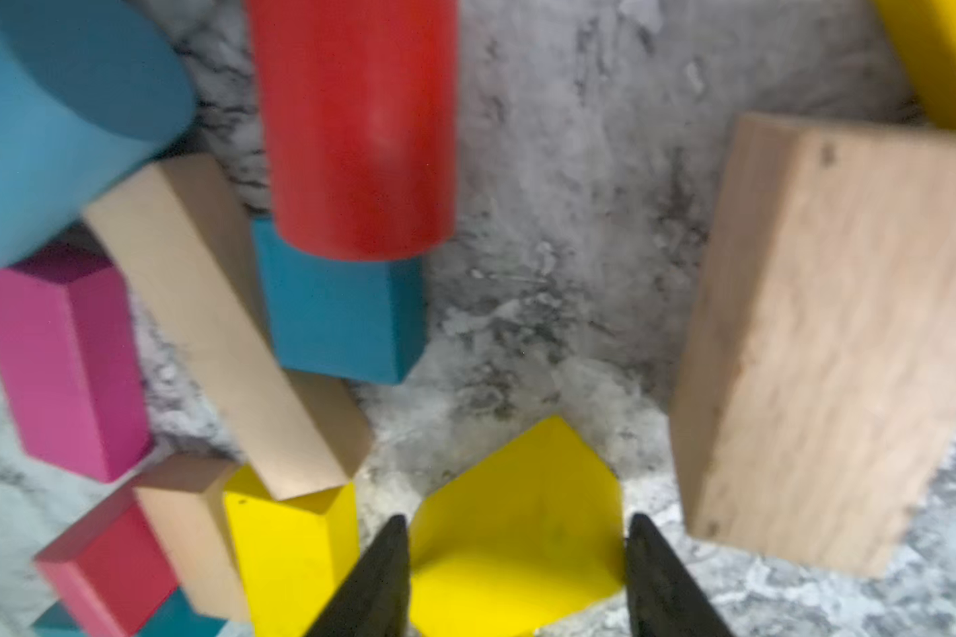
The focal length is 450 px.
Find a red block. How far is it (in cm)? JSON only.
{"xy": [104, 565], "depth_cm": 12.2}
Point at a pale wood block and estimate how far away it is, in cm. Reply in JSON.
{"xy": [880, 240], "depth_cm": 5.0}
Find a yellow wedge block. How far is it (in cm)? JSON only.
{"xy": [297, 537], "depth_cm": 11.5}
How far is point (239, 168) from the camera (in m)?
0.095
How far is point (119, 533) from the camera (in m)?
0.126
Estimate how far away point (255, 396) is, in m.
0.099
